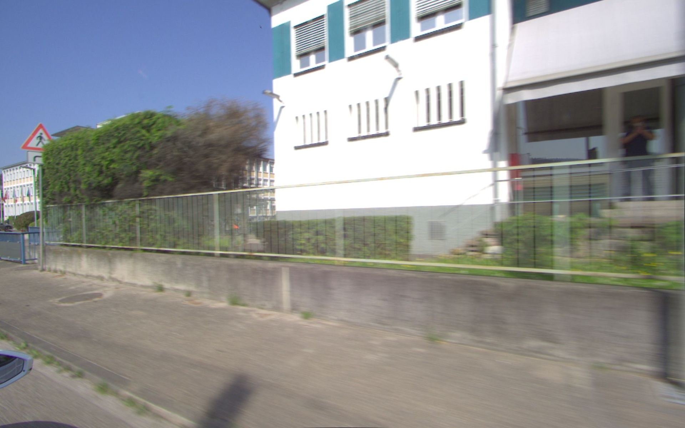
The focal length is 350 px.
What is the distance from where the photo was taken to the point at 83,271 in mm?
8434

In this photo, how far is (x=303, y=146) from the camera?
36.3 feet

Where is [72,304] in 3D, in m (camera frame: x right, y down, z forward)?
(-4.66, 1.39, 6.05)

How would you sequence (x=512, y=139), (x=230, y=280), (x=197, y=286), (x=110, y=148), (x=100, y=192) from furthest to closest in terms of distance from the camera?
1. (x=512, y=139)
2. (x=100, y=192)
3. (x=110, y=148)
4. (x=197, y=286)
5. (x=230, y=280)

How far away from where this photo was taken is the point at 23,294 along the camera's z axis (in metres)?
6.89

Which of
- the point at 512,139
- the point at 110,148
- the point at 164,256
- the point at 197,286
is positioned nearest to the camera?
the point at 197,286

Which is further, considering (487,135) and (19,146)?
(19,146)

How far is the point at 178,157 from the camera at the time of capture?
6.25 metres

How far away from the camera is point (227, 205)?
653 centimetres

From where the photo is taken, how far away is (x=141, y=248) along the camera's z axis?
7.24 metres

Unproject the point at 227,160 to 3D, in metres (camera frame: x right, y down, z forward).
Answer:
(-1.89, -0.94, 5.74)

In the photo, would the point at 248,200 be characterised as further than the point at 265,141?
Yes

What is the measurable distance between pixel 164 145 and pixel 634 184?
972cm

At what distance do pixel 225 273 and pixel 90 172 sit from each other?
4597 millimetres

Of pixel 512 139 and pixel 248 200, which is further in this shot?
pixel 512 139

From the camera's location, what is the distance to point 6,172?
71152 millimetres

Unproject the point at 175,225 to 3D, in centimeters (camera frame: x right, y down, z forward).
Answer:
(-324, 10, 678)

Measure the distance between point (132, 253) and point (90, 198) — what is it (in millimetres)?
2019

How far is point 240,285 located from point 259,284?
1.33ft

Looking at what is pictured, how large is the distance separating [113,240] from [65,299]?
1954 mm

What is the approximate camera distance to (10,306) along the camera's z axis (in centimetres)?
603

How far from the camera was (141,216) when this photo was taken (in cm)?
727

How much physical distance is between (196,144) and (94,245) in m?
4.48
